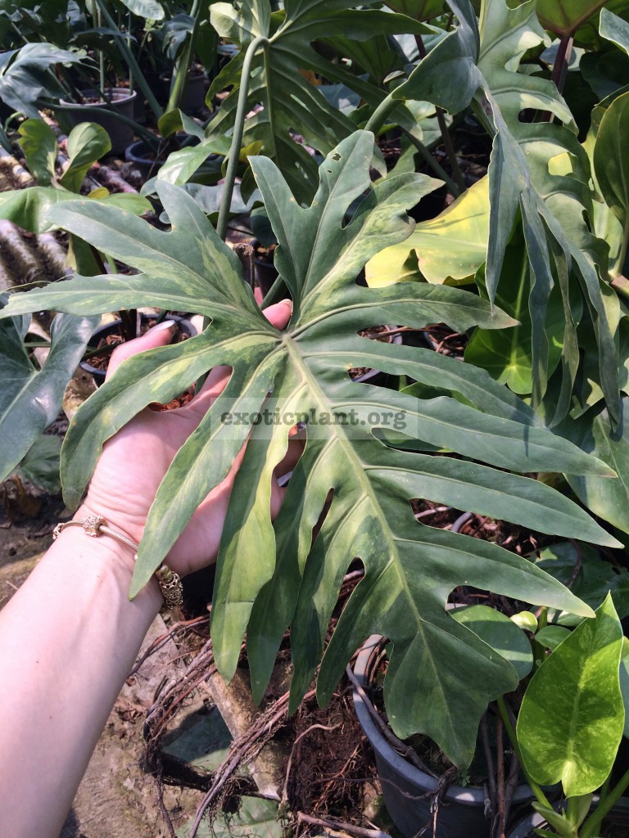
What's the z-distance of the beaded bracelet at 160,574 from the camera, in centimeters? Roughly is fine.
38 cm.

